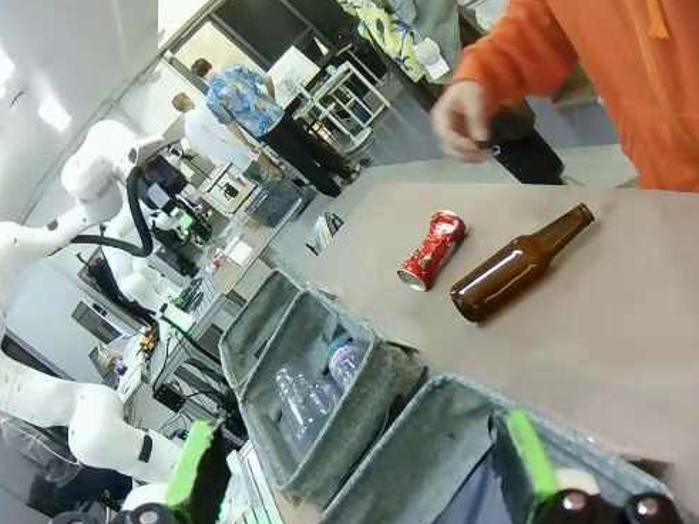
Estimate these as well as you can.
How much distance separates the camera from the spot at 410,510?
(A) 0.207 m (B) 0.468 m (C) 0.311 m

(B)

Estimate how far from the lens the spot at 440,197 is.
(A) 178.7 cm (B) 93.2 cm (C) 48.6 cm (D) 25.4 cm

(B)

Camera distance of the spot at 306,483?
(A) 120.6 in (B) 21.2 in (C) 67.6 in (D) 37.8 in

(B)

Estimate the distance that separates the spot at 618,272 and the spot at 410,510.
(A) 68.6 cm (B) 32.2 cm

(B)

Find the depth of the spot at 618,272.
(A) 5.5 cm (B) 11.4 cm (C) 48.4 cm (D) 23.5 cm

(C)

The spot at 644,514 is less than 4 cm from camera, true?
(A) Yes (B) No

(B)

